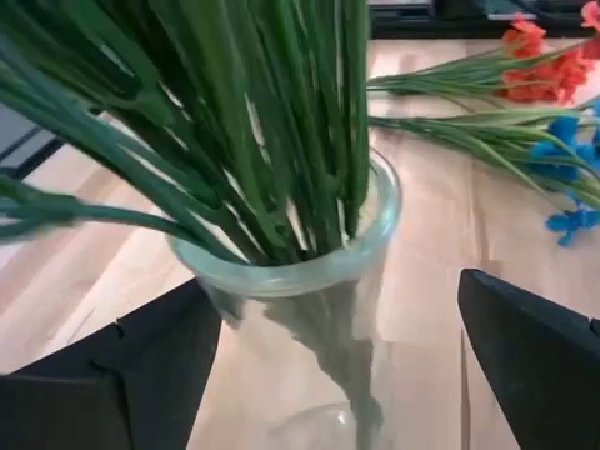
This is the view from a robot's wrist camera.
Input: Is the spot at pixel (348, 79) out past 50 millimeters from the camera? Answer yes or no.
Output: yes
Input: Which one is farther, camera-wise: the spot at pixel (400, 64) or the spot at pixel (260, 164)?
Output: the spot at pixel (400, 64)
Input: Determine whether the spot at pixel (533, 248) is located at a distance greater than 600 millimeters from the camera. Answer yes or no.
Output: no
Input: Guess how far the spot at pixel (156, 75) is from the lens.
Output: 69 millimeters
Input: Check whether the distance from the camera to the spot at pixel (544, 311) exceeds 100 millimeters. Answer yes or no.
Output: no
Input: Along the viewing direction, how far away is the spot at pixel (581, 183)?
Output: 242 millimeters
